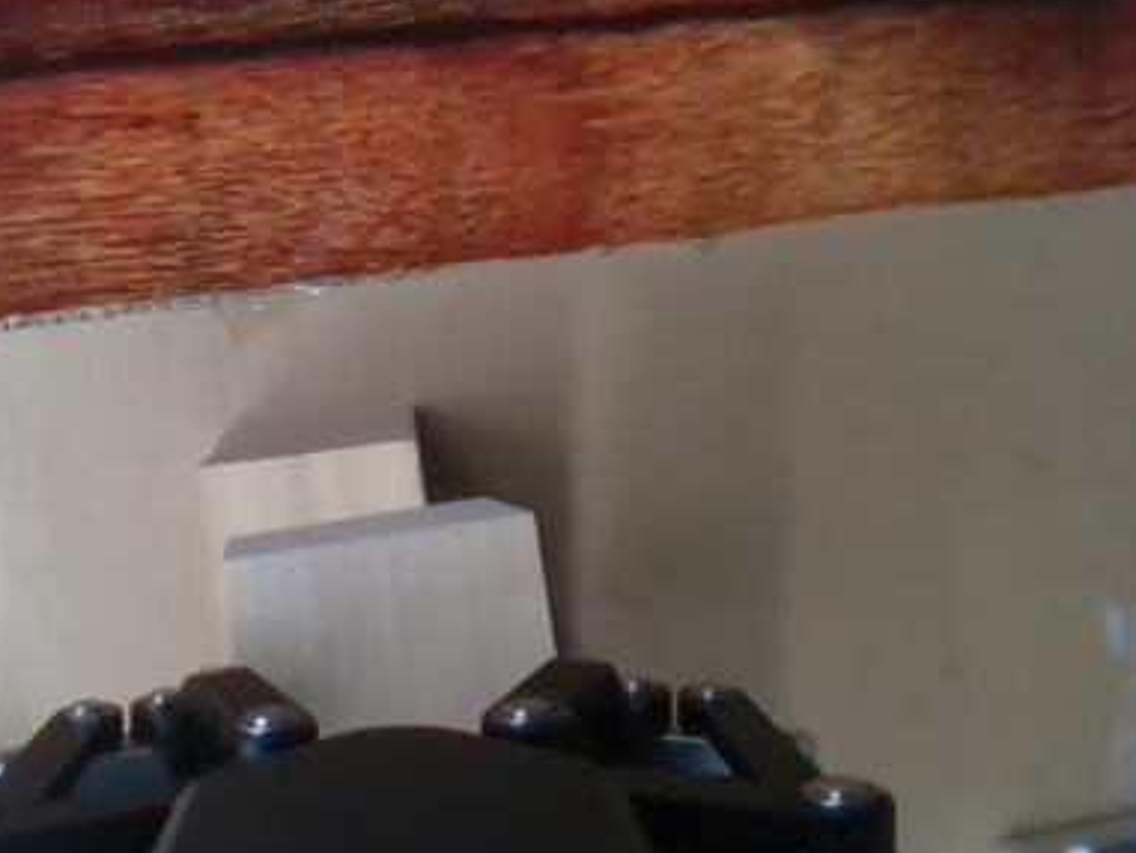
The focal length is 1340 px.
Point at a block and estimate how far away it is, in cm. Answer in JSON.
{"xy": [317, 469], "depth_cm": 35.6}
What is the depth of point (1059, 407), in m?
0.426
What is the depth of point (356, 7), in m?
0.411
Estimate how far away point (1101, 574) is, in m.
0.431
